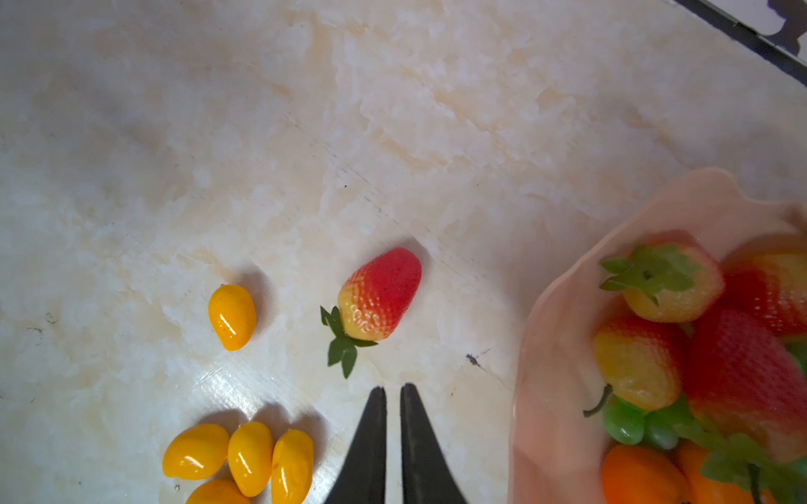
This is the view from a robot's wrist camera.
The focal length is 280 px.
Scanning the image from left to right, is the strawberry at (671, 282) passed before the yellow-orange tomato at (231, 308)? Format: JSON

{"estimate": "no"}

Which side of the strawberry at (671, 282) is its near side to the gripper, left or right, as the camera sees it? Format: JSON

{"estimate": "left"}

